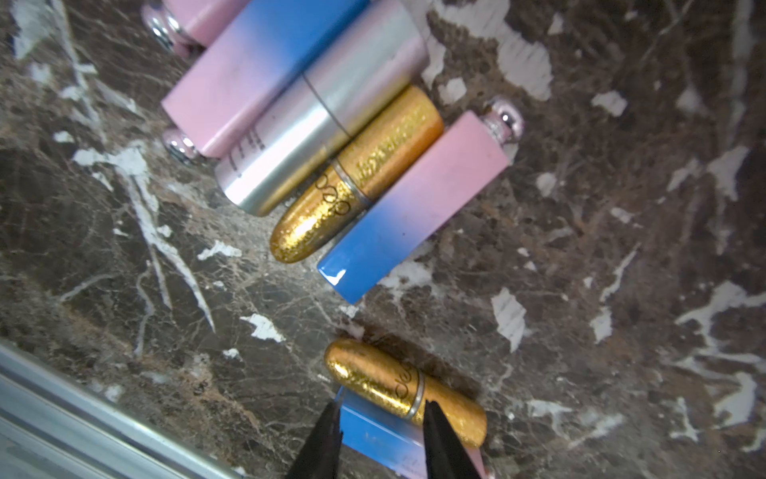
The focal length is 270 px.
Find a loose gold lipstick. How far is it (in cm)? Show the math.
Location: (385, 381)
Edge pixels: (327, 349), (486, 435)
Apparent size = sqrt((486 - 327)^2 + (435 - 349)^2) = 181 px
Actual size: about 7.5 cm
Distance from the camera = focal length * actual size / apparent size = 270 * 7.5 / 181 = 11.2 cm
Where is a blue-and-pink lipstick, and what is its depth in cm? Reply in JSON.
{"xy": [373, 439], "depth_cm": 11.3}
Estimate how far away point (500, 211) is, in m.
0.104
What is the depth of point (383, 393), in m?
0.109
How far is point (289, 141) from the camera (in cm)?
8.3
